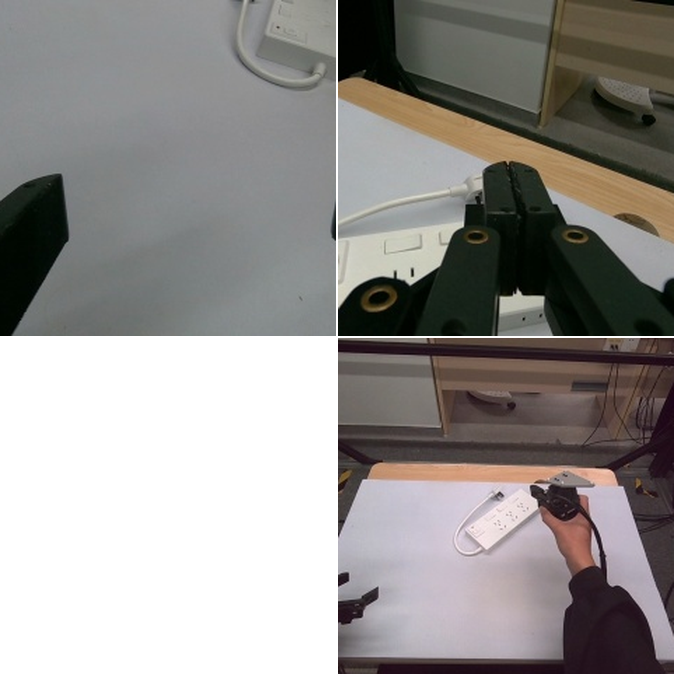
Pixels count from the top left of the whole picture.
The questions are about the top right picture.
Relative to the camera, is the strip at (396,263) nearer than the spot at (663,136)?
A. No
B. Yes
B.
Next, the distance between the plug at (470,183) and the strip at (396,263).
0.1 m
Distance from camera: which is greater, the spot at (527,82) or the plug at (470,183)?
A. the spot at (527,82)
B. the plug at (470,183)
A.
